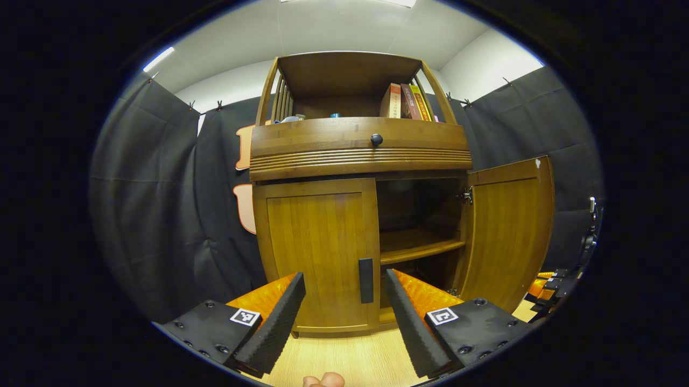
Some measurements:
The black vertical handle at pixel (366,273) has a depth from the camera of 34.6 centimeters.
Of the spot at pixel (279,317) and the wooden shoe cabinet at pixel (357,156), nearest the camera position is the spot at pixel (279,317).
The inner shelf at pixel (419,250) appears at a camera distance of 41.4 centimeters.
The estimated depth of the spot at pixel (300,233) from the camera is 36.0 centimeters.
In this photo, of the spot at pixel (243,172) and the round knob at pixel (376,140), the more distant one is the spot at pixel (243,172).
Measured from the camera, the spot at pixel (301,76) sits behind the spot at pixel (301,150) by 23.4 centimeters.
